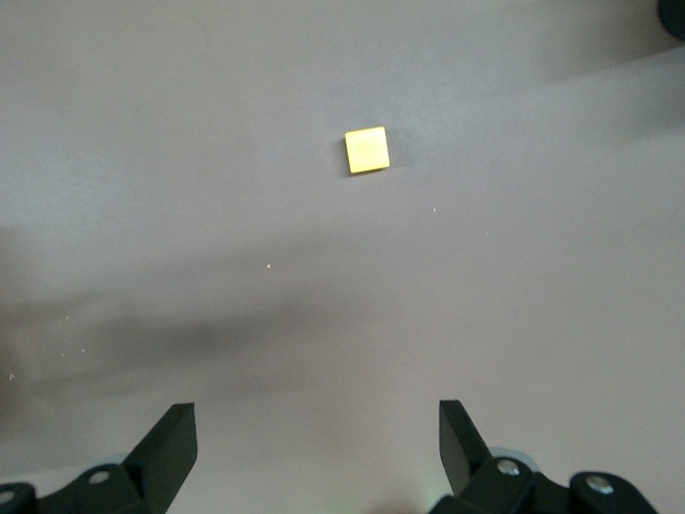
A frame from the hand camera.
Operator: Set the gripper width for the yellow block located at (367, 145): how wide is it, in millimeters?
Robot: 48 mm
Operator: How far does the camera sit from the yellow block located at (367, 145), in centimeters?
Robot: 52 cm
